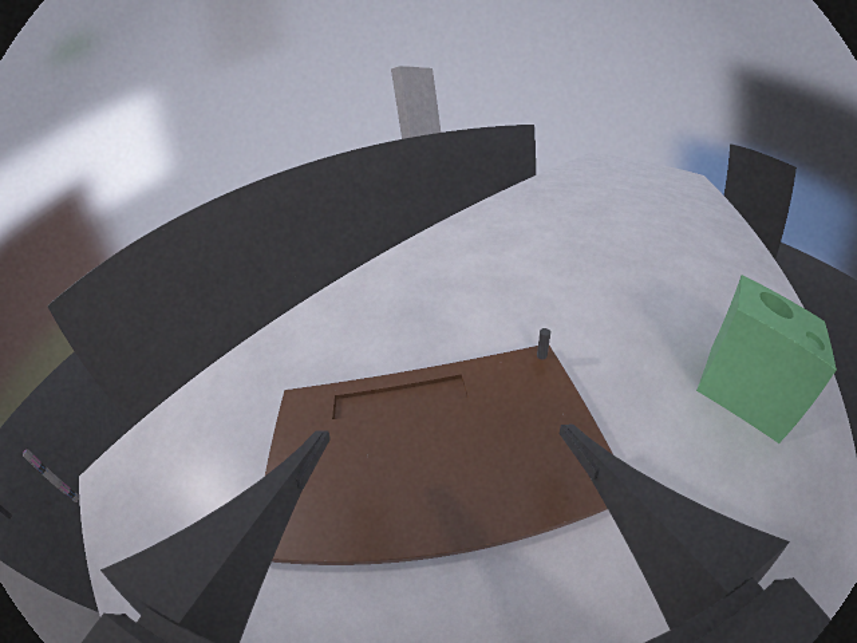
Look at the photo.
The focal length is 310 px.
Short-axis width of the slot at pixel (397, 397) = 2.0 centimeters
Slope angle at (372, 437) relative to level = 0°
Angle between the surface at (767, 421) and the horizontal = 90°
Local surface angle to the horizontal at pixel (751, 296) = 1°
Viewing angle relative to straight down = 54°
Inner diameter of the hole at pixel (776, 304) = 3.1 centimeters
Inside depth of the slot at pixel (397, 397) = 0.4 centimeters
